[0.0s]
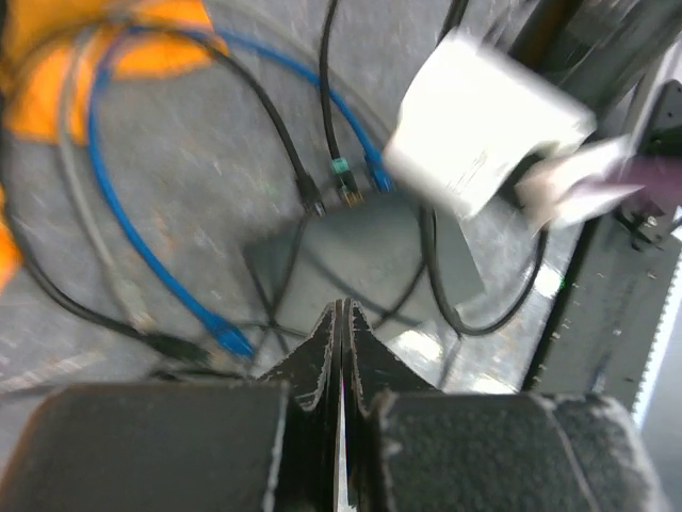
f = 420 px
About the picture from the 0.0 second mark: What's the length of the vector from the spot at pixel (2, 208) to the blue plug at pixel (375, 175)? around 23.9 cm
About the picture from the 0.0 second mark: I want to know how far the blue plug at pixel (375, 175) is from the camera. around 31.7 cm
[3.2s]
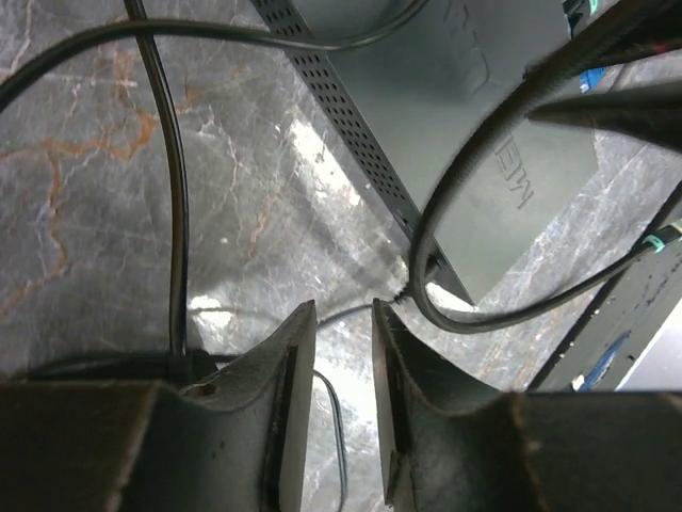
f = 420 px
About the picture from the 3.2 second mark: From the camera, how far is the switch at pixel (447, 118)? around 15.5 cm
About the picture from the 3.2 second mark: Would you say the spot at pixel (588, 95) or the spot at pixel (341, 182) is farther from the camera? the spot at pixel (341, 182)
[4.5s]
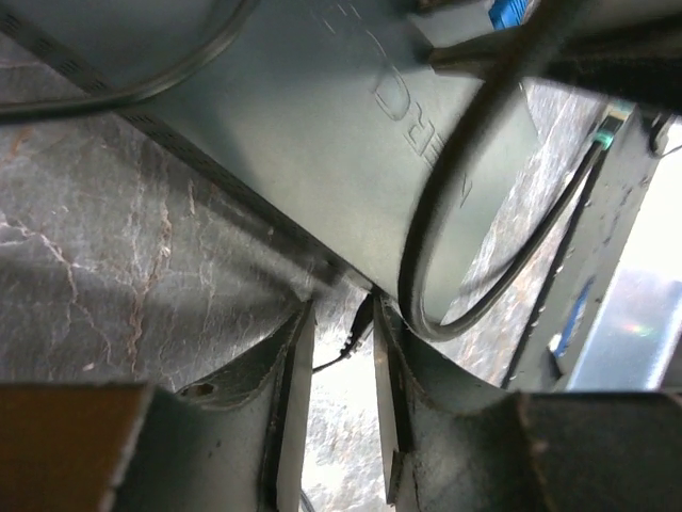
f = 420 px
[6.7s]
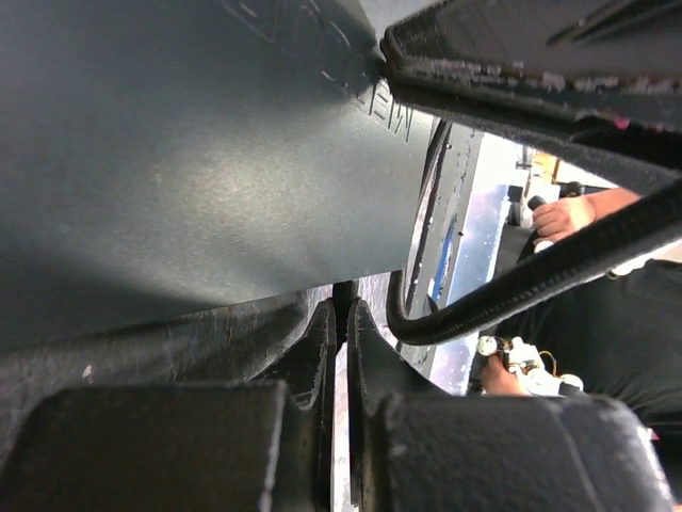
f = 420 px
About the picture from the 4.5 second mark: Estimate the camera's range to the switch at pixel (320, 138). around 11.0 cm
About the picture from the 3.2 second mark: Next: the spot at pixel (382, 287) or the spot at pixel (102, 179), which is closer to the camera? the spot at pixel (102, 179)
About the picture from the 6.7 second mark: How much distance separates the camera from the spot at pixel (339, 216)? around 10.5 cm
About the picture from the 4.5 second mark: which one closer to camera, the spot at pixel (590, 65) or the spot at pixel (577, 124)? the spot at pixel (590, 65)
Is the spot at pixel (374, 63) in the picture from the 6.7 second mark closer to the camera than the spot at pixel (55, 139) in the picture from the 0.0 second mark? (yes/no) yes
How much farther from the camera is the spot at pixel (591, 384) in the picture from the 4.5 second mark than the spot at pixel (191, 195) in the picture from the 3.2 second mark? 28.2 cm
